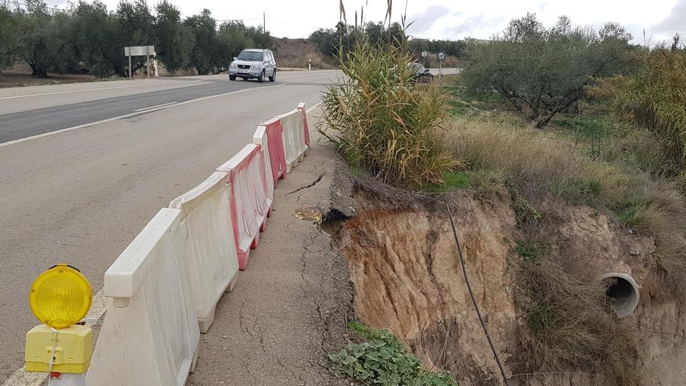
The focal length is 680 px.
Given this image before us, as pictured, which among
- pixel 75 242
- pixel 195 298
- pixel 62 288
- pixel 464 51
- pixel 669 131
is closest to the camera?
pixel 62 288

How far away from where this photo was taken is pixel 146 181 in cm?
894

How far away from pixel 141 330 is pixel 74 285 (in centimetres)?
56

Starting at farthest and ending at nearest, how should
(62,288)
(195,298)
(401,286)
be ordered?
(401,286)
(195,298)
(62,288)

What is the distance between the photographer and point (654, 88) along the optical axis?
15193 mm

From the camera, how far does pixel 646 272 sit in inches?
484

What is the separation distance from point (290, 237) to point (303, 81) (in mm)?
29771

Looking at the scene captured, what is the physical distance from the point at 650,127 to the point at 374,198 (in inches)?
347

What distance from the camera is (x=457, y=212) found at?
34.8ft

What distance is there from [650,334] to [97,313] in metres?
10.4

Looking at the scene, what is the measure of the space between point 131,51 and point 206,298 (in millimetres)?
33303

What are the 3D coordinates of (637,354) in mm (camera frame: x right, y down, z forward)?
(5002, 2734, 11697)

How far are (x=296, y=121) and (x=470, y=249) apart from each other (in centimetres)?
347

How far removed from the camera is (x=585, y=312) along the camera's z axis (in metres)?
10.5

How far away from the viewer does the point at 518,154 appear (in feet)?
40.9

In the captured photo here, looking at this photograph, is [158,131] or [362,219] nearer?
[362,219]

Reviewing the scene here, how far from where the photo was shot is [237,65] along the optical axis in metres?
32.7

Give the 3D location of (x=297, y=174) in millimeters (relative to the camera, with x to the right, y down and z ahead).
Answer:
(-684, -276, 10105)

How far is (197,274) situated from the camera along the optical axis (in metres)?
4.56

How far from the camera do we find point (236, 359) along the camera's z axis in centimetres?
443

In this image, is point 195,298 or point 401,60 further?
point 401,60

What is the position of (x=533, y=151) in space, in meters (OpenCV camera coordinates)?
(3.51, -0.76, 12.62)

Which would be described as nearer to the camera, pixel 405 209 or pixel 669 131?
pixel 405 209
